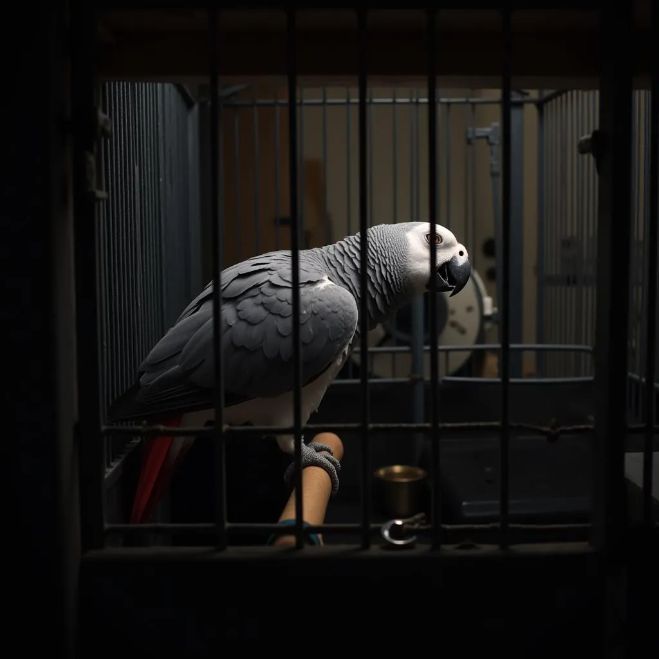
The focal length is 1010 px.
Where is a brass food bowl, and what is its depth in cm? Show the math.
Position in the image: (401, 490)
Opposite edges: (394, 464), (406, 517)
Size in the image = sqrt((406 - 394)^2 + (517 - 464)^2) = 54 px
Physical size: about 4.2 cm
Distance = focal length * physical size / size in the image = 1010 * 4.2 / 54 = 78.6 cm
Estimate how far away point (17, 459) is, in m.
0.33
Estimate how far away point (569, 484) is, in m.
0.74
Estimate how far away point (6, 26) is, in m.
0.32
